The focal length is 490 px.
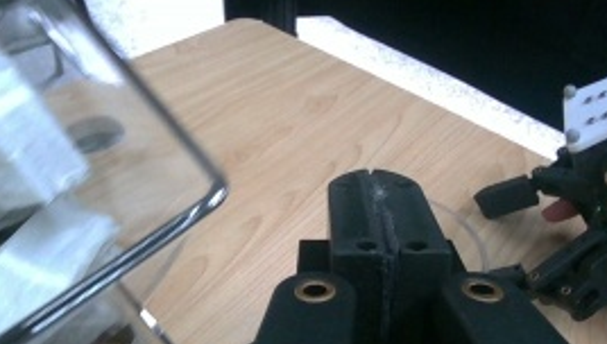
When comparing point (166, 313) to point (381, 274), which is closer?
point (381, 274)

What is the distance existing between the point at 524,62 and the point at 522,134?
0.217m

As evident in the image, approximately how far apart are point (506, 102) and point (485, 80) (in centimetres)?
8.0

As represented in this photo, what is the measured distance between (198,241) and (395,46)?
123.9 centimetres

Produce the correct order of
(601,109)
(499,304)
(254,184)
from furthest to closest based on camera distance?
(254,184) → (601,109) → (499,304)

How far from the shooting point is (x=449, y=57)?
1327 millimetres

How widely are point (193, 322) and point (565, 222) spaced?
273 millimetres

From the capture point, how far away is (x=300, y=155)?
15.75 inches

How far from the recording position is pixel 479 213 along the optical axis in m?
0.359

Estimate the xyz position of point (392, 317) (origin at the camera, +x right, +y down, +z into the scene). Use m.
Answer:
(0.015, 0.025, 0.082)

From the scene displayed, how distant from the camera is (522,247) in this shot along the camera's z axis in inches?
13.21

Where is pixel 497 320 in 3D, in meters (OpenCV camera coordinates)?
(0.027, 0.020, 0.066)

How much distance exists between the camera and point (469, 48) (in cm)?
127.0

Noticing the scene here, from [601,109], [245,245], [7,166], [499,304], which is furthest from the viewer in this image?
[245,245]

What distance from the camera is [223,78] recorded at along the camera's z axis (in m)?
0.484

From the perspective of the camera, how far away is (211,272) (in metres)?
0.310

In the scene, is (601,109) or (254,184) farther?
(254,184)

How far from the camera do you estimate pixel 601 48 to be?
3.412 ft

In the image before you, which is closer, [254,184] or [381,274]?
[381,274]

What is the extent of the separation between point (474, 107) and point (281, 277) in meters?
1.205

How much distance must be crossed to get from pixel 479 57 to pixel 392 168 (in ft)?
3.261

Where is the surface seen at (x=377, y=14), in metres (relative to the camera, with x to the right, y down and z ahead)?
(0.215, -0.455, 1.436)

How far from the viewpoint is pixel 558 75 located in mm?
1134
